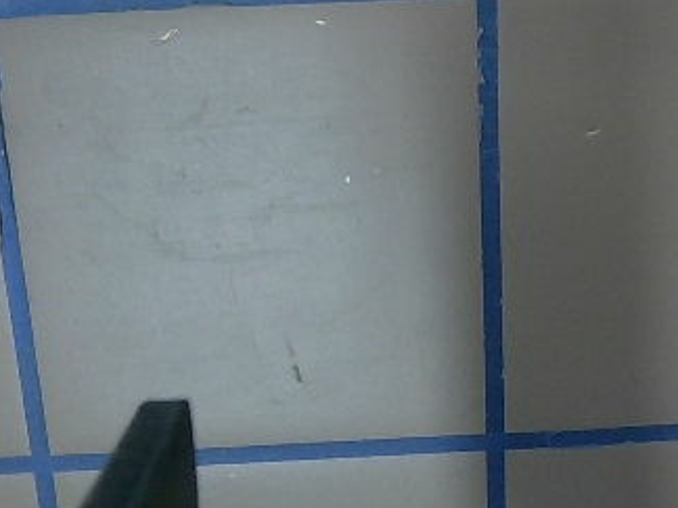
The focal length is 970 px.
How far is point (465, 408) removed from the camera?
51.3cm

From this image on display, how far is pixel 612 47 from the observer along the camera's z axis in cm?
45.6

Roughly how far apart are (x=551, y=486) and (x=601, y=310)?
10.1 cm

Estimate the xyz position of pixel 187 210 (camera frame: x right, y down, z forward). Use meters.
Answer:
(-0.075, -0.022, 0.490)

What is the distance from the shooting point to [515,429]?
0.51 m

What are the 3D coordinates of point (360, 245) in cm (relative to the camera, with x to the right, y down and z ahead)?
(1.1, -0.4, 49.0)

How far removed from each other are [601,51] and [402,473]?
243 mm

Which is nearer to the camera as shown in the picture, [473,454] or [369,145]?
[369,145]

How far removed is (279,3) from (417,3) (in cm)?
6.6

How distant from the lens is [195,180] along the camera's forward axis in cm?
48.5

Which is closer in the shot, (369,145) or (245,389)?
(369,145)

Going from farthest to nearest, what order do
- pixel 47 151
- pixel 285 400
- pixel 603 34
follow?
pixel 285 400 > pixel 47 151 > pixel 603 34

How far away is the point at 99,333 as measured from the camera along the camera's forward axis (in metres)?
0.51

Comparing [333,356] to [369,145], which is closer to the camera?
[369,145]

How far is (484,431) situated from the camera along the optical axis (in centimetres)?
51.5

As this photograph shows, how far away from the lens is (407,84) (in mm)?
467

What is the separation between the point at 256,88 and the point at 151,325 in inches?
5.28

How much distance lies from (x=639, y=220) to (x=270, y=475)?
0.23 meters

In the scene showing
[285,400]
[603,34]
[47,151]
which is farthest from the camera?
[285,400]

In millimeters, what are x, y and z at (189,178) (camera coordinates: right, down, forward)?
(-74, -38, 485)

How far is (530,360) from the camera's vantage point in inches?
19.80

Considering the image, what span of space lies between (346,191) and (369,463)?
148 mm

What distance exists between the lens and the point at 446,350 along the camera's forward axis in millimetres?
504
